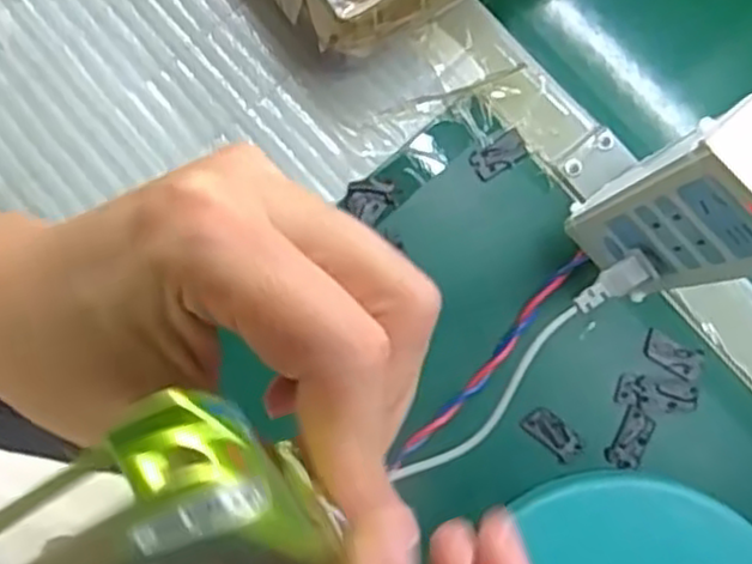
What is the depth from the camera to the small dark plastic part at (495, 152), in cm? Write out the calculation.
Edge pixels: (475, 173), (523, 141)
Actual size across the view: about 3.5 cm
Size in pixels = sqrt((523 - 475)^2 + (173 - 141)^2) = 58 px
Focal length: about 840 px
Depth = focal length * actual size / size in pixels = 840 * 3.5 / 58 = 50.7 cm
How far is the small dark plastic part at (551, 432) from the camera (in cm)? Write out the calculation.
Edge pixels: (528, 413), (577, 456)
Actual size across the view: about 3.7 cm
Size in pixels = sqrt((577 - 528)^2 + (456 - 413)^2) = 65 px
Depth = focal length * actual size / size in pixels = 840 * 3.7 / 65 = 47.8 cm
